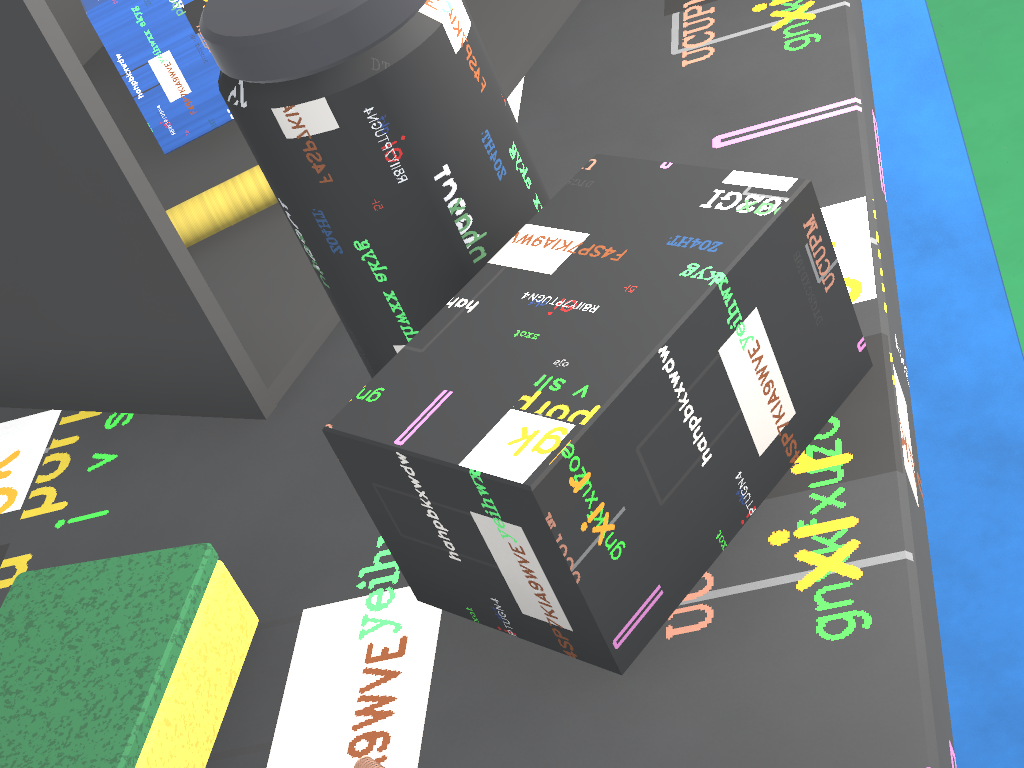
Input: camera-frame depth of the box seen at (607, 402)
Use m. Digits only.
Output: 0.468
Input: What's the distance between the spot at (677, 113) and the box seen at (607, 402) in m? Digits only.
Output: 0.255
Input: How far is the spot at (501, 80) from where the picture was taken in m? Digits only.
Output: 0.754
